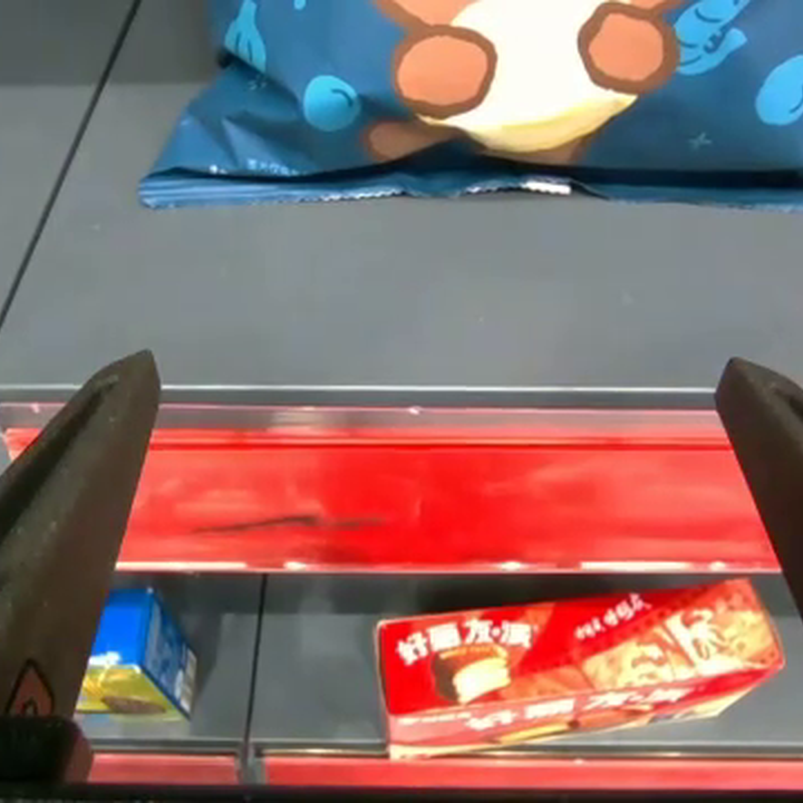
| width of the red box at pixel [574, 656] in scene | 8.4 cm. |
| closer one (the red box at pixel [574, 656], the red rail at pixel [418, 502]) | The red rail. |
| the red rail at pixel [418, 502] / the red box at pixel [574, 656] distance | 29.9 cm. |
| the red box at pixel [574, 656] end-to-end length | 23.7 cm. |
